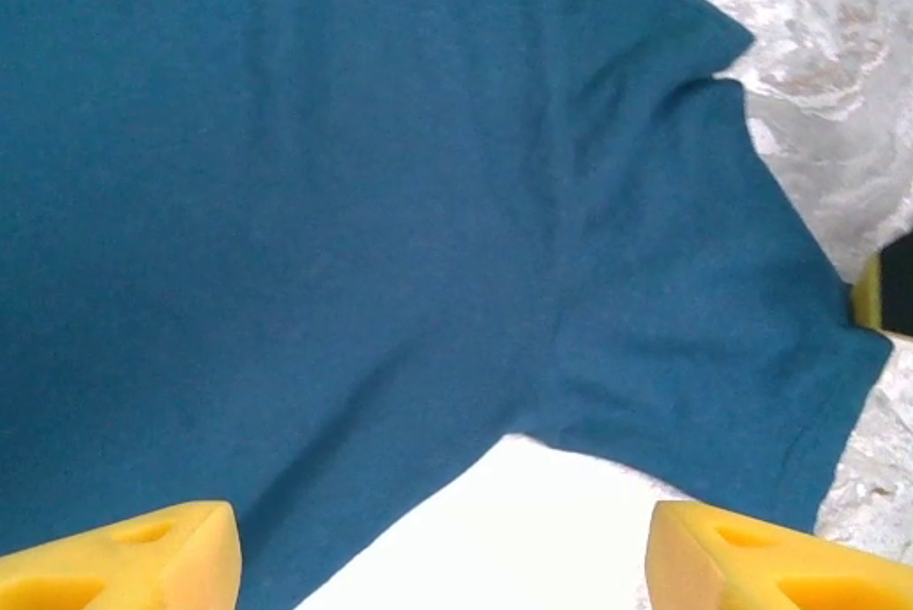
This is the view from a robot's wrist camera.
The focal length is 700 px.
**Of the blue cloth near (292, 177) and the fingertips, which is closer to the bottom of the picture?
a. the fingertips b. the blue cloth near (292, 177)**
a.

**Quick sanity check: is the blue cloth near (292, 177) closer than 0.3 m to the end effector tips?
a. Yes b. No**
a.

